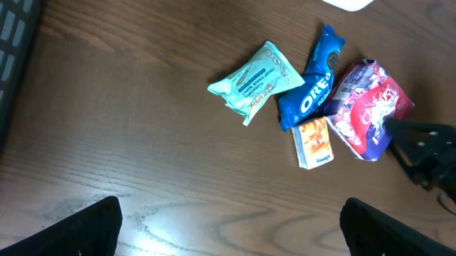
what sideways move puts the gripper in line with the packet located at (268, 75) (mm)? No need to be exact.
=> 53 right
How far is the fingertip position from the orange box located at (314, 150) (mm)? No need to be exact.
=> 300
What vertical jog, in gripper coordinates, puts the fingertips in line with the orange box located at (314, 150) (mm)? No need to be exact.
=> 119 down
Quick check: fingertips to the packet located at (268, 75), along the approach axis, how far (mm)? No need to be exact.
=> 249
